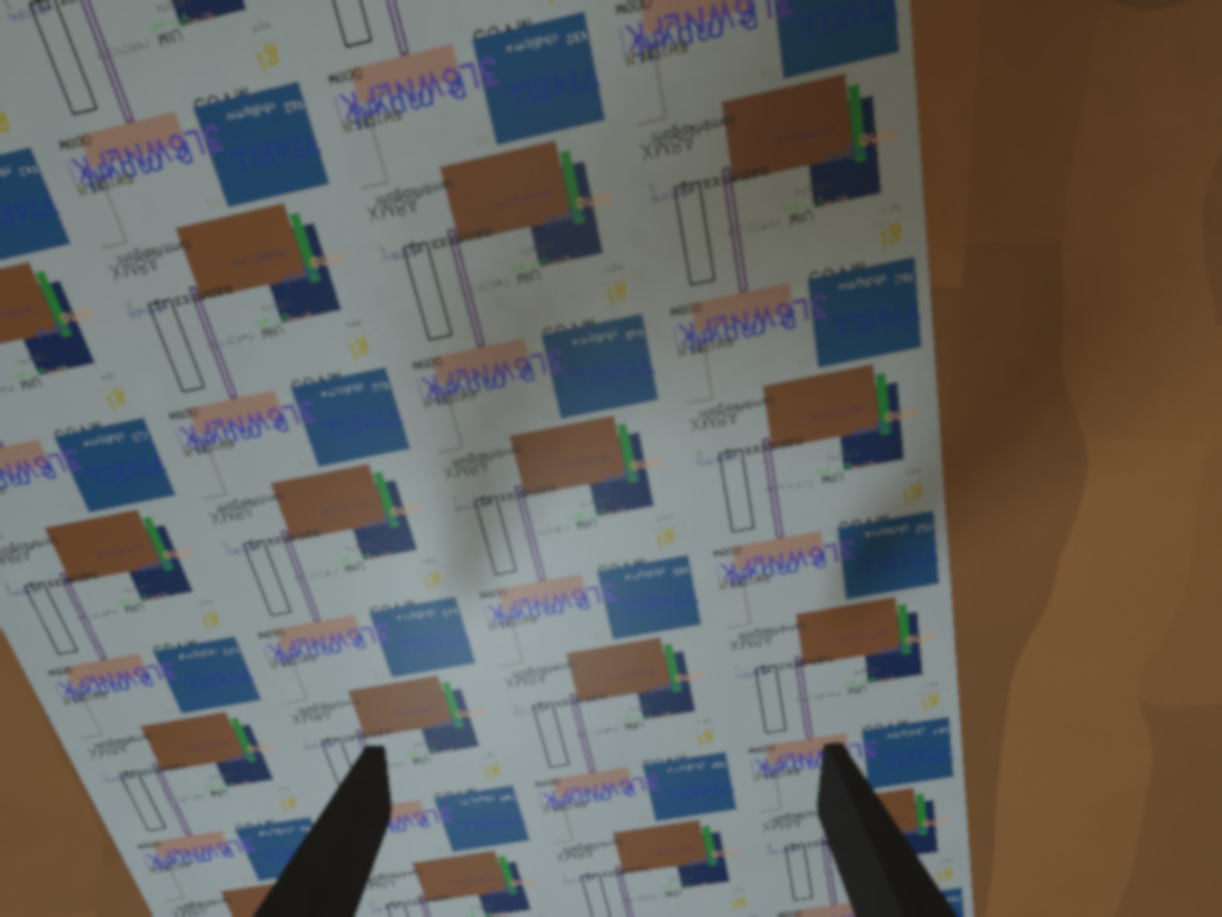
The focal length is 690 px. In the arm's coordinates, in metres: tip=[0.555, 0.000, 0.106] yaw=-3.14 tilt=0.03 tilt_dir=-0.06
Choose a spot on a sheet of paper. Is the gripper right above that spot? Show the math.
Sheet of paper: at (478, 442)
Where the gripper would land: (609, 660)
Gap right in the image ≈ -0.028 m
Gap up in the image ≈ 0.052 m
Image right, in the arm's axes = (cos(yaw), sin(yaw)) = (cos(-3.14), sin(-3.14)) = (-1.000, -0.002)
Image up, in the arm's axes = (-sin(yaw), cos(yaw)) = (0.002, -1.000)
Move = gap right × image right + gap up × image up = -0.028 × (-1.000, -0.002) + 0.052 × (0.002, -1.000) = (0.028, -0.052) m
Target = tip + move = (0.555, 0.000) + (0.028, -0.052) = (0.583, -0.052) m
Length of the move = √(0.028² + (-0.052)²) = 0.059 m
Lined up (within 0.02 m)? 0.059 ≥ 0.02, so no
